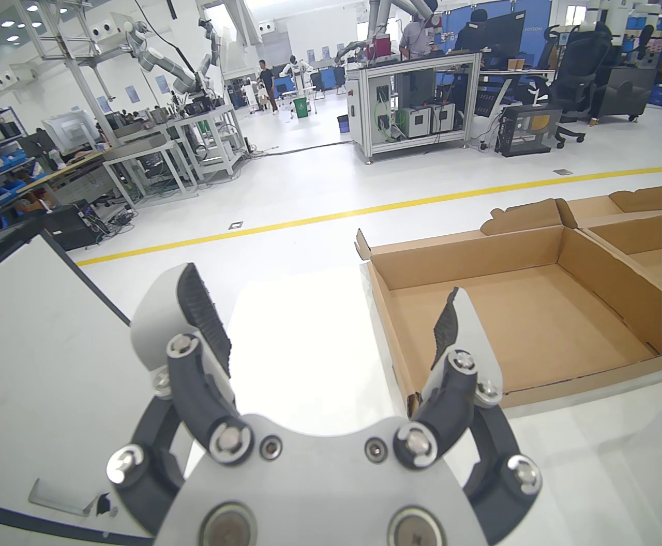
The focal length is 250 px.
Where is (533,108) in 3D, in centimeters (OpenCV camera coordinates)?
(212.5, -169.6, 229.6)

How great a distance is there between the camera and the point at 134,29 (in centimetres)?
231.0

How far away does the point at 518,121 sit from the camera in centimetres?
234.9

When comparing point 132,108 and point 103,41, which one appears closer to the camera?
point 103,41

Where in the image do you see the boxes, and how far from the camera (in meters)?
[516, 309], 0.339 meters

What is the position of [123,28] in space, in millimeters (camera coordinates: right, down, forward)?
(-2119, -2642, 2309)

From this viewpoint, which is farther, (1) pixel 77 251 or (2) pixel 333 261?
(1) pixel 77 251

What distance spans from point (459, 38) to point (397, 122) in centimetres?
110.4

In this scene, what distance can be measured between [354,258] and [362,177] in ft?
4.431

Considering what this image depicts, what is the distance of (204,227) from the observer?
2.418m

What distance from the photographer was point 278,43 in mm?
5303

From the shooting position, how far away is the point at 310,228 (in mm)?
2012

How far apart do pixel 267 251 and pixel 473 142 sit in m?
2.803

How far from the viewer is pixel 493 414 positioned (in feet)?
0.249

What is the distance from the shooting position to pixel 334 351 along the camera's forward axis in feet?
1.143

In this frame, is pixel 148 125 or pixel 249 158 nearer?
pixel 148 125

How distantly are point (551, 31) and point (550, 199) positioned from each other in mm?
3326

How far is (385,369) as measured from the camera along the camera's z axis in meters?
0.318
